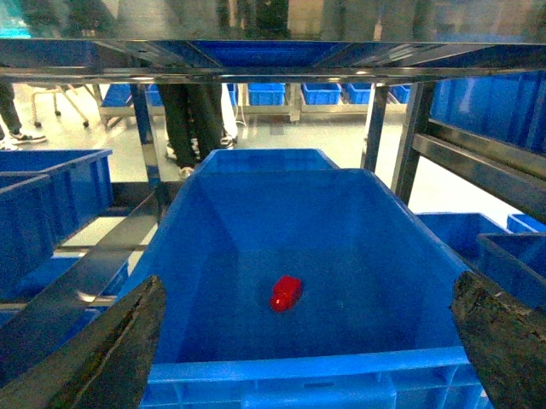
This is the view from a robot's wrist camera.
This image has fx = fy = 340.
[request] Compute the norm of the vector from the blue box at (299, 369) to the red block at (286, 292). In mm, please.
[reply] 302 millimeters
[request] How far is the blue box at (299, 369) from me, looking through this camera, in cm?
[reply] 22.9 centimeters
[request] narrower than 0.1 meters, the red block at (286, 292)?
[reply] Yep
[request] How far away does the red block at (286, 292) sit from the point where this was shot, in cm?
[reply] 53.0 centimeters
